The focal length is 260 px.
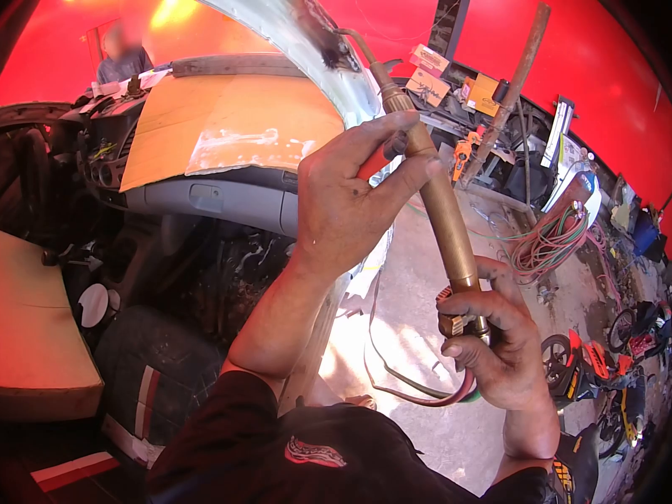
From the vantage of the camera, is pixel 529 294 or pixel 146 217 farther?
pixel 529 294

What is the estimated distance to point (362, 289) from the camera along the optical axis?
154.0 cm

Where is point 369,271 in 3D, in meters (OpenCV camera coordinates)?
(0.184, 0.107, 1.388)

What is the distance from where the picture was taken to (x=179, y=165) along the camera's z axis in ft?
1.341

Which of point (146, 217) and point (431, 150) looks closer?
point (431, 150)

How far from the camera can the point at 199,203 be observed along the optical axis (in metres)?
0.581

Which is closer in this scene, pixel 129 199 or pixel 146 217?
pixel 129 199

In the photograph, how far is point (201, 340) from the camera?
0.625m

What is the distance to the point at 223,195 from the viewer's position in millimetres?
561

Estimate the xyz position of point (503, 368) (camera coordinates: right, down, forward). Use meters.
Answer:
(0.135, 0.089, 0.156)

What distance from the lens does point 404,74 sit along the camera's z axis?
2189 mm

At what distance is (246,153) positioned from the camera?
39.9 cm

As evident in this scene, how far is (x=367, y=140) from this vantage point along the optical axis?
16.0 cm

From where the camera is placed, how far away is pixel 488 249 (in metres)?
2.297

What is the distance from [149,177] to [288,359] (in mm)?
446

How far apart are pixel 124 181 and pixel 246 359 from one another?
0.475 metres

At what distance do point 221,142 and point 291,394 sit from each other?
2.613 ft

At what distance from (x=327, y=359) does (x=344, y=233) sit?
1411 millimetres

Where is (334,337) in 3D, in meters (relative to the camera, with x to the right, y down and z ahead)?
(-0.002, 0.522, 1.510)

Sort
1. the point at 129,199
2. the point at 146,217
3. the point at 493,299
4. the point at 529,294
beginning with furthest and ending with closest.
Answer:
the point at 529,294 > the point at 146,217 > the point at 129,199 > the point at 493,299

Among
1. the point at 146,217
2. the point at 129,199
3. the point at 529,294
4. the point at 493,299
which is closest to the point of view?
the point at 493,299

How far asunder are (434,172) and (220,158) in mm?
371

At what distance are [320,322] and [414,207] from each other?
1.777m
